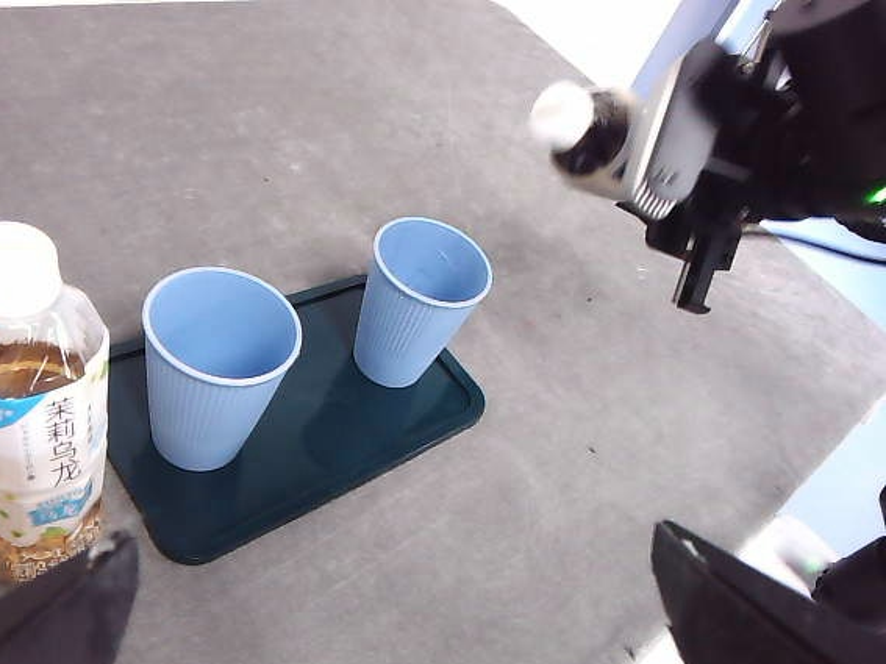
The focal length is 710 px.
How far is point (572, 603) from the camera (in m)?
0.490
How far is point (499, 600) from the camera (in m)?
0.473
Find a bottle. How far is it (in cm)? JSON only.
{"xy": [16, 339], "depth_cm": 26.2}
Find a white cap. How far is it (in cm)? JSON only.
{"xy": [8, 264], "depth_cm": 24.2}
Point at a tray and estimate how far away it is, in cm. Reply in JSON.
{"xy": [332, 430], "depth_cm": 51.0}
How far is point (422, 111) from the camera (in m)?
0.845
